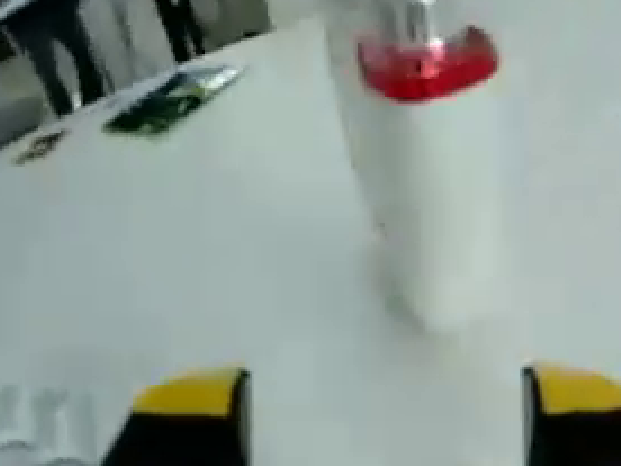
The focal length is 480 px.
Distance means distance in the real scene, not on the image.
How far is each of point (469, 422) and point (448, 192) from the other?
0.094 m

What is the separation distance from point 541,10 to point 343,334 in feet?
1.624

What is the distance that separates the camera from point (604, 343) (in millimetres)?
171

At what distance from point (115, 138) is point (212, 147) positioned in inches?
5.87

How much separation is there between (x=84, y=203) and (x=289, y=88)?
0.740ft

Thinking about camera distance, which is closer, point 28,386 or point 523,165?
point 28,386

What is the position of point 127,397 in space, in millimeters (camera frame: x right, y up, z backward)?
(-95, -86, -219)

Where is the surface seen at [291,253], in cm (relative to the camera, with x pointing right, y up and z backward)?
(-1.1, -1.2, -27.2)

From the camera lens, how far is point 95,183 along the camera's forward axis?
40.2 cm

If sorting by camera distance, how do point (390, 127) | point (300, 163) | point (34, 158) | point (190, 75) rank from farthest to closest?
point (190, 75) > point (34, 158) > point (300, 163) > point (390, 127)

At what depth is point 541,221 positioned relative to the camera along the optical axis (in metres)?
0.235

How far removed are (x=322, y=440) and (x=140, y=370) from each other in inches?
4.18

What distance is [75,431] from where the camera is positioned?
207mm

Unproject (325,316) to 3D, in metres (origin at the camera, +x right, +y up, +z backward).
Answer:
(0.006, -0.041, -0.230)

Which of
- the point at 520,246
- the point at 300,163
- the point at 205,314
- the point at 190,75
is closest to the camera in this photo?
the point at 520,246

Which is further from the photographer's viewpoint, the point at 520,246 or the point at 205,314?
the point at 205,314

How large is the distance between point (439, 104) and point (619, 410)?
9.2 centimetres

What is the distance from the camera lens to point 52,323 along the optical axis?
0.273 metres

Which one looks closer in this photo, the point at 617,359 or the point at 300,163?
the point at 617,359

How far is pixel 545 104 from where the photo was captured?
0.320m

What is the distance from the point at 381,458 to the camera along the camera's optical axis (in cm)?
16.8

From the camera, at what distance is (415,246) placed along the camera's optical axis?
0.168 meters

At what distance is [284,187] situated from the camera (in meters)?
0.322
